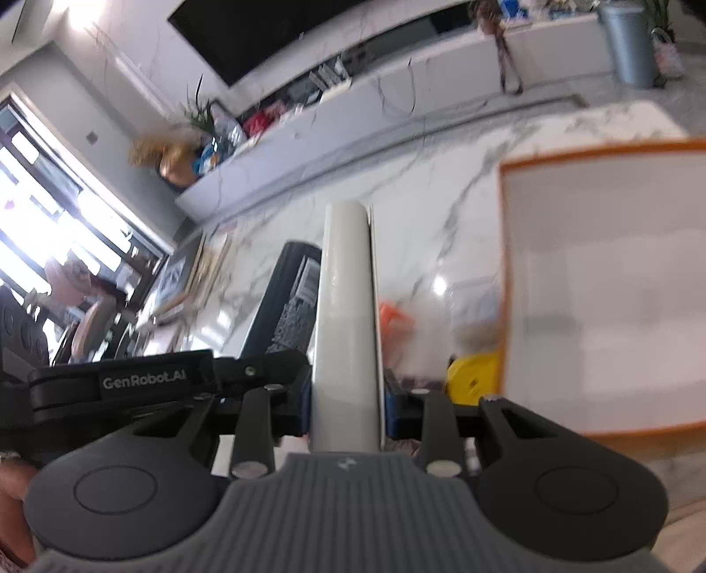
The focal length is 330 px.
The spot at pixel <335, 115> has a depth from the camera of 5ft.
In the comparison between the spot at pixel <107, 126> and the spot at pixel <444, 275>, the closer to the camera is the spot at pixel <444, 275>.
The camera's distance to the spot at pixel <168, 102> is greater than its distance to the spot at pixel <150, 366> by 6ft.
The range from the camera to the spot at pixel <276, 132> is 6ft.
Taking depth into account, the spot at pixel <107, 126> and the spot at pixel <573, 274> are 10ft apart.
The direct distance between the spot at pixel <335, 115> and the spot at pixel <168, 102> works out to 4ft.
